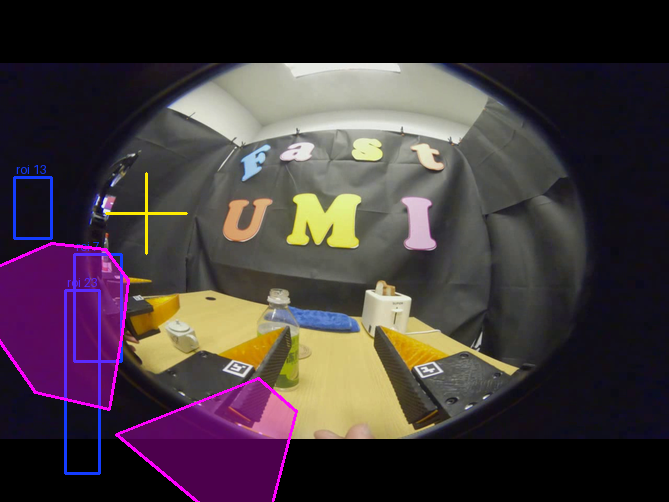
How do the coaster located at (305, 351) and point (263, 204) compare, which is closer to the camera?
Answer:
The coaster located at (305, 351).
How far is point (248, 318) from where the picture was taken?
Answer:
Approximately 54.8 cm.
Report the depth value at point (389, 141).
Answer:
Approximately 90.1 cm.
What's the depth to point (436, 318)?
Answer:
Approximately 65.3 cm.
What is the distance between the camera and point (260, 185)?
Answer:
Approximately 97.0 cm.
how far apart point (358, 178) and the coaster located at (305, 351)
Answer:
Approximately 97.3 cm.
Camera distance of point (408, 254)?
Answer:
Approximately 72.9 cm.
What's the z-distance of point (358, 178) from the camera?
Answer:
Approximately 87.6 cm.
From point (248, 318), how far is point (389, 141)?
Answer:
Approximately 149.2 cm.
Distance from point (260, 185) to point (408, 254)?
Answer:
Approximately 105.9 cm.
